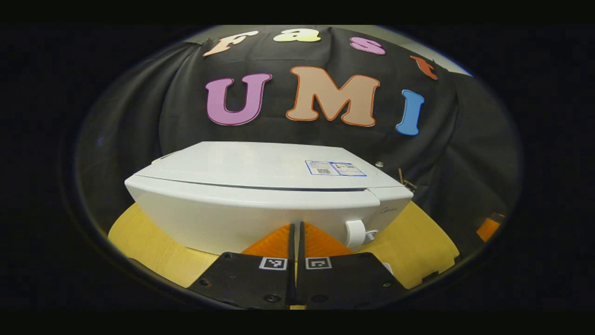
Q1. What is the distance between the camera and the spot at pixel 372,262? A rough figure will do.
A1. Depth: 7 centimeters.

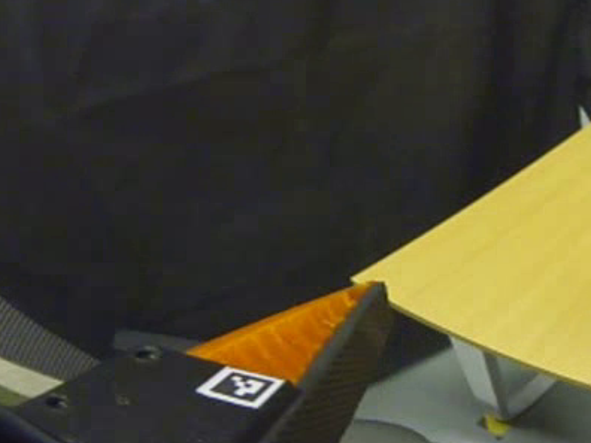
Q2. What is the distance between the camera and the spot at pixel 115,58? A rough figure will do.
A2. Depth: 51 centimeters.

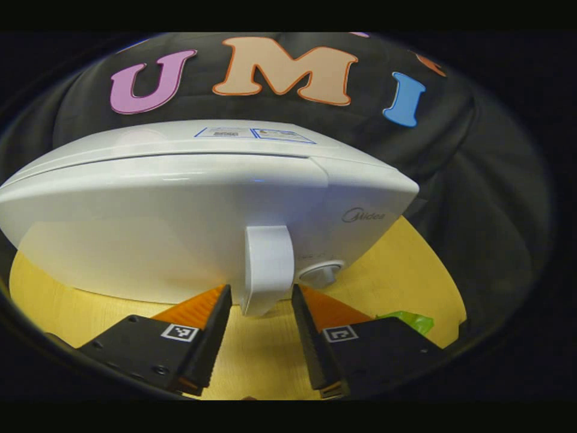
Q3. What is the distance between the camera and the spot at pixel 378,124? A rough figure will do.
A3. Depth: 46 centimeters.

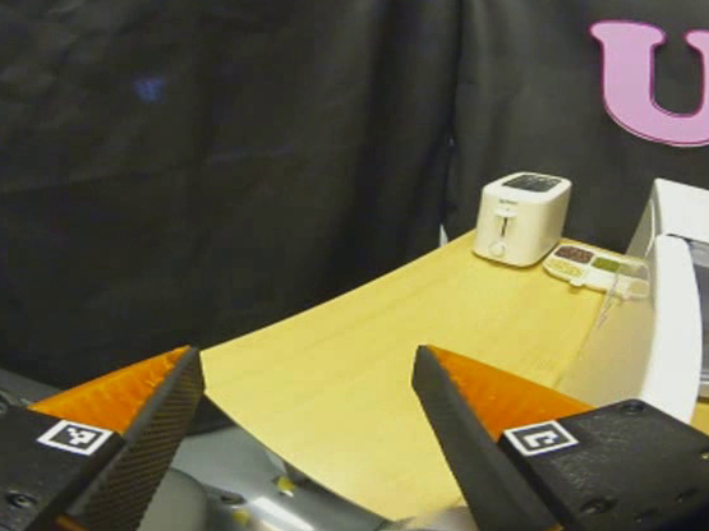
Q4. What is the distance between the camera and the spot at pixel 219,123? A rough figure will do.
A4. Depth: 54 centimeters.

